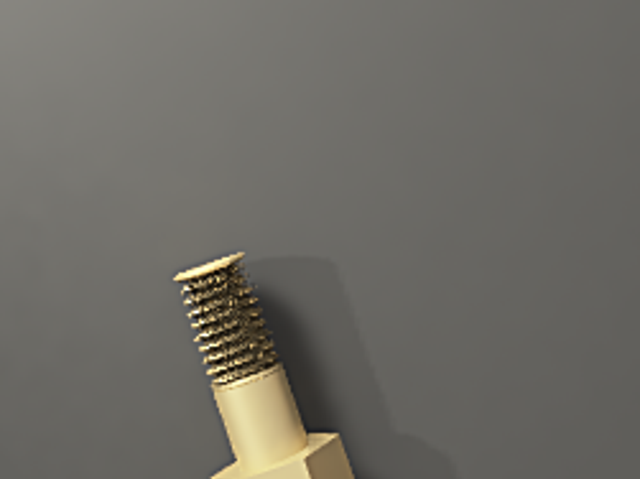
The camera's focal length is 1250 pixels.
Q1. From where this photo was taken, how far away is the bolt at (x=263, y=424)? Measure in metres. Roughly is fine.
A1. 0.33 metres

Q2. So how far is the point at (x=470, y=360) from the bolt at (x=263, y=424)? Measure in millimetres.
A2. 62 millimetres

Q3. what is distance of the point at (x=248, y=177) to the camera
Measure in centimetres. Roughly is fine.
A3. 35 centimetres

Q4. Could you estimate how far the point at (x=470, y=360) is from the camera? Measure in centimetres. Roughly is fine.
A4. 35 centimetres

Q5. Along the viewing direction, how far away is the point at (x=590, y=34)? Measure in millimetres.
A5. 343 millimetres

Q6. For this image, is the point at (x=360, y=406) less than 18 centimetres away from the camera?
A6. no

